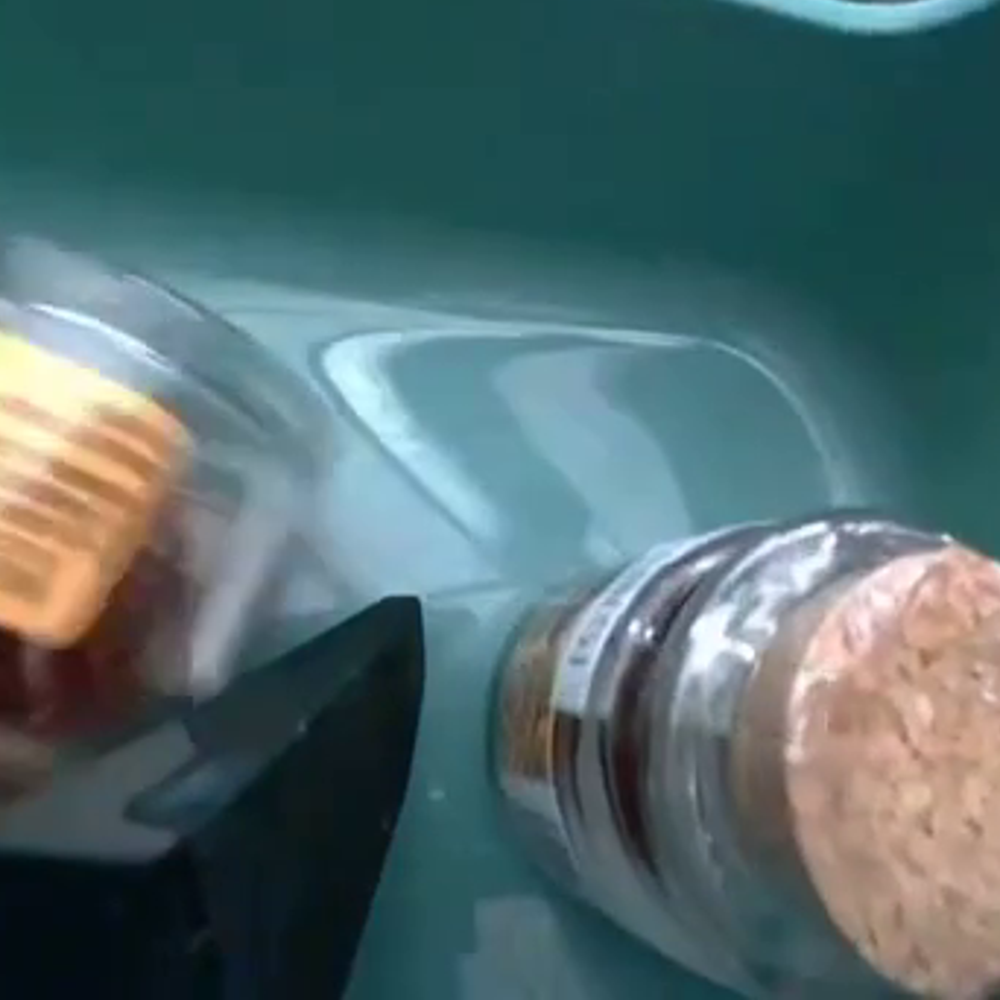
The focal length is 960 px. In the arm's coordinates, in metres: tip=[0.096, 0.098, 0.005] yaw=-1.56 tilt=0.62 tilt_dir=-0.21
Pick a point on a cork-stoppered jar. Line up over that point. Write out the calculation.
Cork-stoppered jar: at (852, 738)
Going straight down, the gripper lands at: (699, 638)
Error right in the image ≈ 0.000 m
Error up in the image ≈ -0.010 m
Image right, in the arm's axes = (cos(yaw), sin(yaw)) = (cos(-1.56), sin(-1.56)) = (0.011, -1.000)
Image up, in the arm's axes = (-sin(yaw), cos(yaw)) = (1.000, 0.011)
Move = error right * image right + error up * image up = 0.000 * (0.011, -1.000) + (-0.010) * (1.000, 0.011) = (-0.010, 0.000) m
Target = tip + move = (0.096, 0.098) + (-0.010, 0.000) = (0.086, 0.098) m
Length of the move = sqrt((-0.010)^2 + 0.000^2) = 0.010 m
Already lined up (within 0.02 m)? 0.010 < 0.02, so yes
